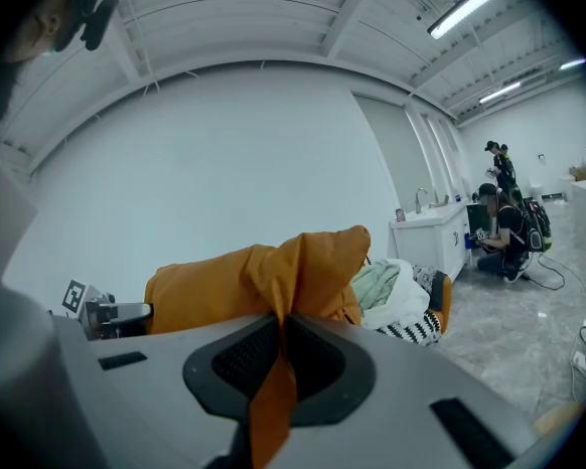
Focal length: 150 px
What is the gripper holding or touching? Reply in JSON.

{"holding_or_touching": "orange fabric"}

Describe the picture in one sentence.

A wide-angle view from a gripper shows orange fabric close up, with a pile of light cloths, a white sink cabinet and people wearing dark clothes and caps in a white-walled room behind it.

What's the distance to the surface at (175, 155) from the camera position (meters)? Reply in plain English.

Around 0.87 m.

